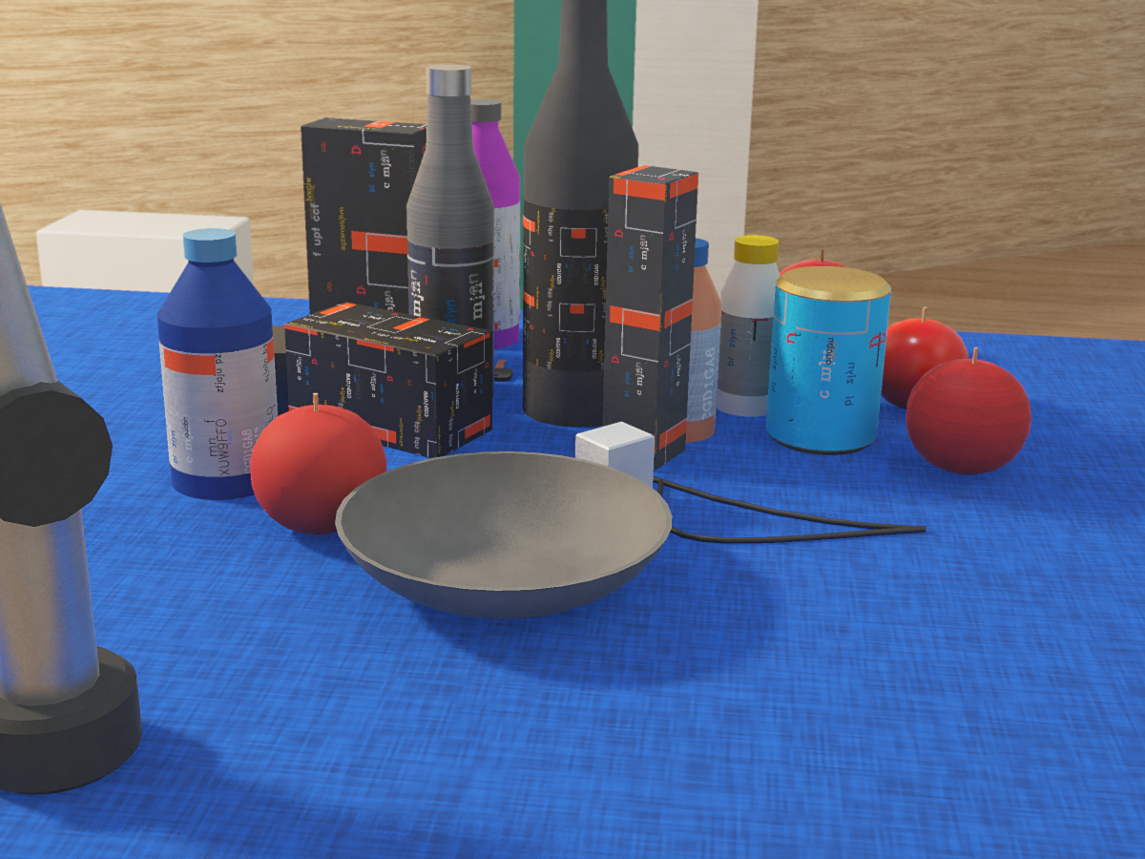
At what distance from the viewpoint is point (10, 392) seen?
54.1 cm

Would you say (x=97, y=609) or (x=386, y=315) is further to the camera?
(x=386, y=315)

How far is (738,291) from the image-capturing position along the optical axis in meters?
0.996

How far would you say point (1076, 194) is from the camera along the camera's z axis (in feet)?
14.628

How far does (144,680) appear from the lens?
67.8cm

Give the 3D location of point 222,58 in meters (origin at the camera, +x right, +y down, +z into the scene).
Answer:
(-0.759, -0.805, 3.169)

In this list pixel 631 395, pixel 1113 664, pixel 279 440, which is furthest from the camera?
pixel 631 395

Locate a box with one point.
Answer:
[395, 374]

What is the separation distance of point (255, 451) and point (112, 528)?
3.91 inches

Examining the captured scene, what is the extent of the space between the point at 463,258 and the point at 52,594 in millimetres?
469

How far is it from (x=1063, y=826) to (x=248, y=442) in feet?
1.650

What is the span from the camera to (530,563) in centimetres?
79.0

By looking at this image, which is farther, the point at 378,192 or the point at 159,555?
the point at 378,192

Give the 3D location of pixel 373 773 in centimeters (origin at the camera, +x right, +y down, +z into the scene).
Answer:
(-8.3, 14.4, 61.1)

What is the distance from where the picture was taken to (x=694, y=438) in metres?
0.974

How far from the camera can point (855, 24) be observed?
153.06 inches

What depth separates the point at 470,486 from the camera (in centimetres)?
83.8

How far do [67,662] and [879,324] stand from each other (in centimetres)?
55.0
